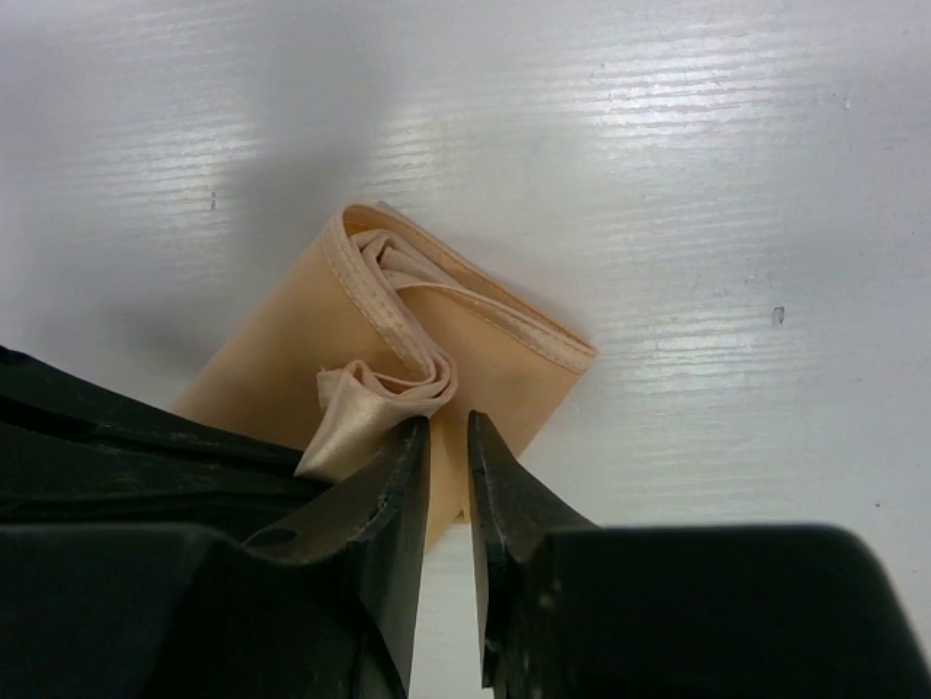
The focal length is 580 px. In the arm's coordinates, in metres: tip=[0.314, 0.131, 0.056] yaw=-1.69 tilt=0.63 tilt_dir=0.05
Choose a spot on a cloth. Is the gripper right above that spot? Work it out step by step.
Cloth: pixel (383, 331)
Going straight down, the gripper lands at: (456, 409)
Error right in the picture: about -0.017 m
Error up in the picture: about 0.024 m
Picture right, in the arm's axes = (cos(yaw), sin(yaw)) = (cos(-1.69), sin(-1.69)) = (-0.119, -0.993)
Picture up, in the arm's axes = (-sin(yaw), cos(yaw)) = (0.993, -0.119)
Move = error right * picture right + error up * picture up = -0.017 * (-0.119, -0.993) + 0.024 * (0.993, -0.119) = (0.026, 0.014) m
New position = tip + move = (0.314, 0.131) + (0.026, 0.014) = (0.340, 0.145) m
Length of the move = sqrt(0.026^2 + 0.014^2) = 0.030 m
Lined up (within 0.02 m)? 0.030 >= 0.02, so no
